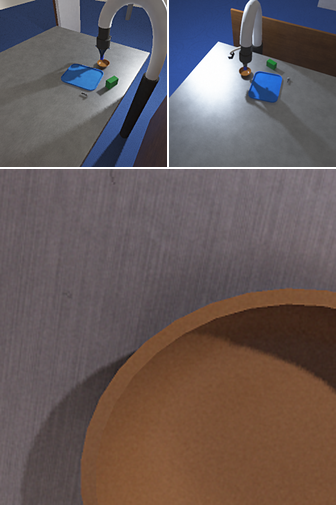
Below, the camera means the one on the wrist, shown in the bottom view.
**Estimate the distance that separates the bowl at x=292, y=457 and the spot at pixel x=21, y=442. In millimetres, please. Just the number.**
62

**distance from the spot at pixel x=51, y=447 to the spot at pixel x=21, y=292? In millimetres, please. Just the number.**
37

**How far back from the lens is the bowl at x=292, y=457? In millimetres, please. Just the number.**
156

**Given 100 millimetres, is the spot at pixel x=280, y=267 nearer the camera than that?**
No

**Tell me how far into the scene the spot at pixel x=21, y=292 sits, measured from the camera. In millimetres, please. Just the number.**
151

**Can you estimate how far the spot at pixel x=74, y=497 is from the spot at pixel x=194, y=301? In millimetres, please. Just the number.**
56

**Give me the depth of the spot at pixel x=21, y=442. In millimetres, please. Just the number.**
164

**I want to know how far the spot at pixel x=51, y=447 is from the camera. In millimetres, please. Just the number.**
164

